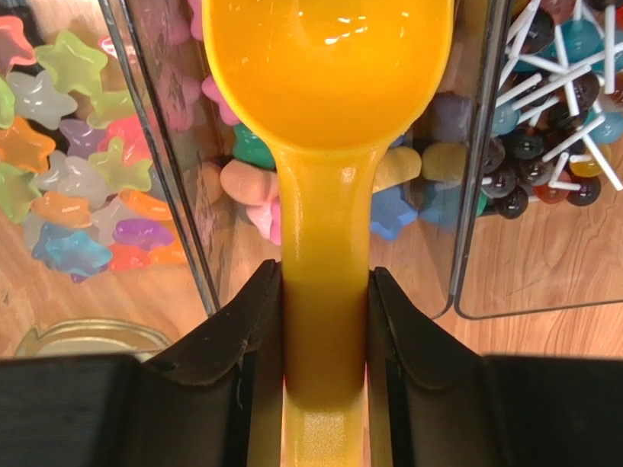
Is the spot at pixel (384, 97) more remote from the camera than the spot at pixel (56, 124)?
No.
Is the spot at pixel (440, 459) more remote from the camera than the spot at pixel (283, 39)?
No.
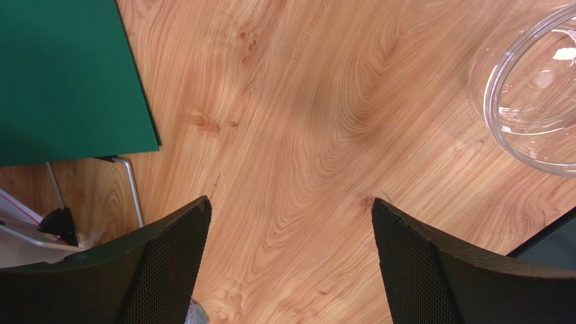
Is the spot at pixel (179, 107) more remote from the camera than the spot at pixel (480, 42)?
Yes.
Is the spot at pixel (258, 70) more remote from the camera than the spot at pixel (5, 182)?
No.
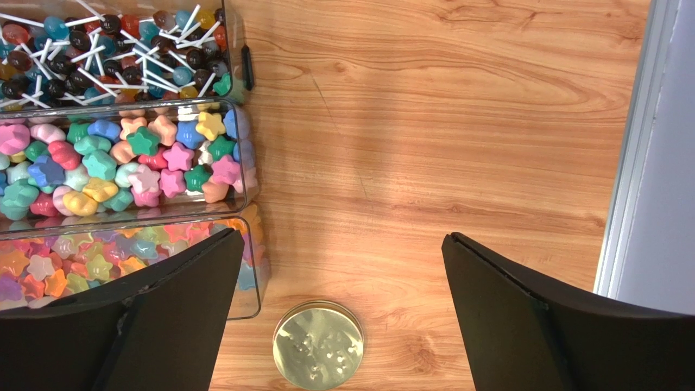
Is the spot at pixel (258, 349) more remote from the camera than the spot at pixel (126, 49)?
Yes.
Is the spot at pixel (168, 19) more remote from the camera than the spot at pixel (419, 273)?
No.
